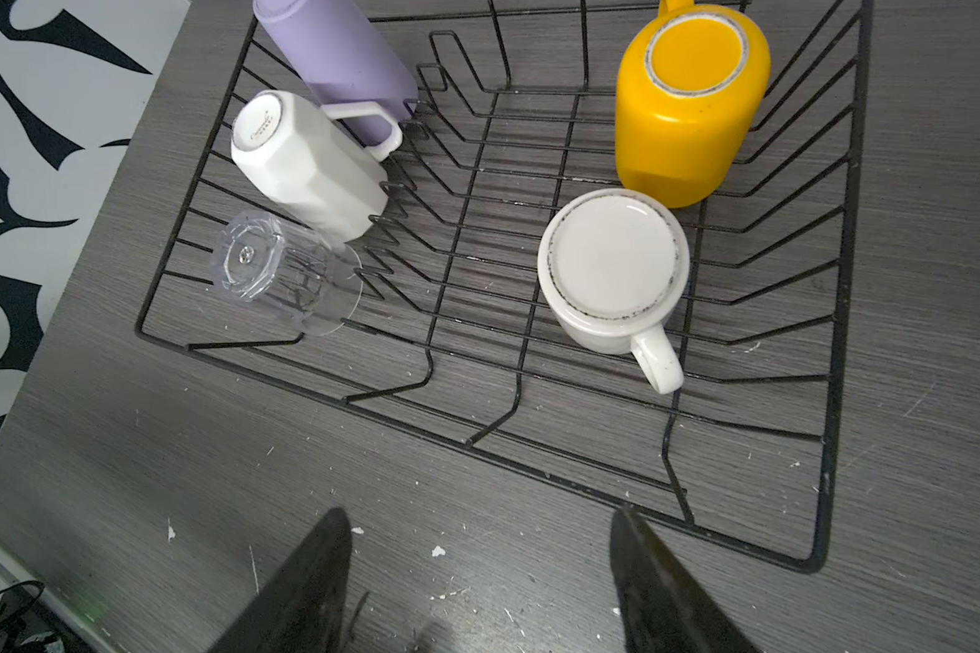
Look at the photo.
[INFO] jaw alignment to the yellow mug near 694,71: 111 mm right / 84 mm up
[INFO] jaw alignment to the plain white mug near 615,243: 70 mm right / 4 mm up
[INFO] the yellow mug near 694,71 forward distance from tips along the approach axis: 192 mm
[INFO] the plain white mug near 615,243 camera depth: 234 mm
